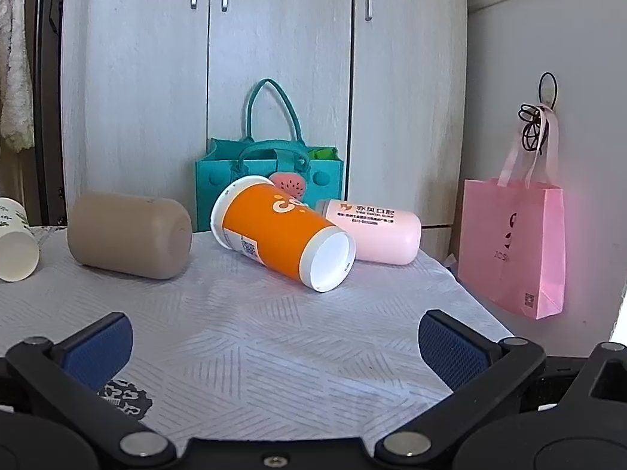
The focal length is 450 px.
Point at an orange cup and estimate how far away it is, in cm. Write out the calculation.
Location: (256, 220)
Edge pixels: (217, 199), (352, 263)
Span in pixels = sqrt((352 - 217)**2 + (263 - 199)**2) = 149 px
Actual span ~ 15.1 cm
Distance from the camera = focal length * actual span / span in pixels = 450 * 15.1 / 149 = 45.6 cm
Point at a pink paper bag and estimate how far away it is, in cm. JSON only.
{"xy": [512, 261], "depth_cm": 84.1}
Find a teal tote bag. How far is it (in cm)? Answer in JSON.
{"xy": [313, 169], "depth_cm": 87.3}
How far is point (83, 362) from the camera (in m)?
0.096
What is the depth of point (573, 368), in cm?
7.4
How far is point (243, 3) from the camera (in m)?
0.960
